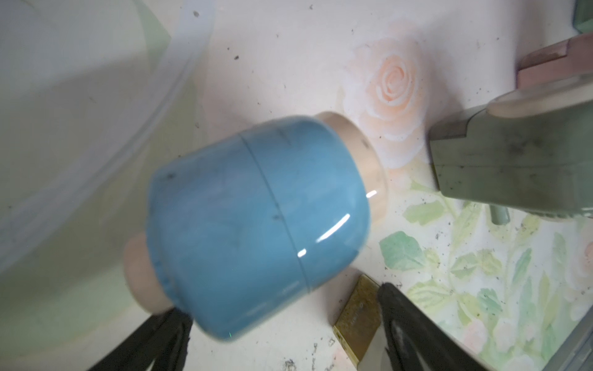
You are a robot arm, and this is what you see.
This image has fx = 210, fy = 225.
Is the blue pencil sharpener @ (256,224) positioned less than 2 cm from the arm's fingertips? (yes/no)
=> no
